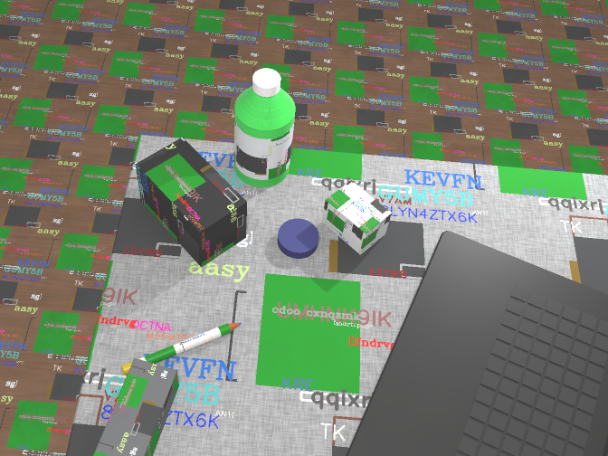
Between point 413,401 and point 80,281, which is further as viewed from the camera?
point 80,281

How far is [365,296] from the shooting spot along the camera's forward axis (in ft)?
2.79

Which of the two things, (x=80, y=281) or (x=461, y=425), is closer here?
(x=461, y=425)

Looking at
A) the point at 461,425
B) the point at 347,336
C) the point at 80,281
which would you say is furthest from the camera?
the point at 80,281

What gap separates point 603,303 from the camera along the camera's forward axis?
85.7 cm

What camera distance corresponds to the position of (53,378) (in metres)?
1.47

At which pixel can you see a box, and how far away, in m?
(192, 201), 0.818 m

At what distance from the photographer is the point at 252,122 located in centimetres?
84.0

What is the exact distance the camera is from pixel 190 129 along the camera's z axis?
1853 millimetres

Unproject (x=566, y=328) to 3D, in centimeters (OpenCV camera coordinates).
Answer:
(27.9, 10.7, 83.4)

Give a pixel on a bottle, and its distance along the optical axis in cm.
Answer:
(263, 131), 84.3 cm

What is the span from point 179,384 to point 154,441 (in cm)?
7.0

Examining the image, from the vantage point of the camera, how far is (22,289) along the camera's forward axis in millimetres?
1572

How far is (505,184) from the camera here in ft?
3.14

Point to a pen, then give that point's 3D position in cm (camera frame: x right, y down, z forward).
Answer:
[185,345], at (-12.2, 12.0, 78.8)

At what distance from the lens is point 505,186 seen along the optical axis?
0.95 metres

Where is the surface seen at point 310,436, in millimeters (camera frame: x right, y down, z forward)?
(6, 203, 756)

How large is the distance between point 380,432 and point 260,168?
327mm

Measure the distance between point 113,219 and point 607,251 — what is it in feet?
3.59

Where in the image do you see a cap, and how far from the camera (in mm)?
(298, 238), 872 mm

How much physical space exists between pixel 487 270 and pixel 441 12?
146.4cm
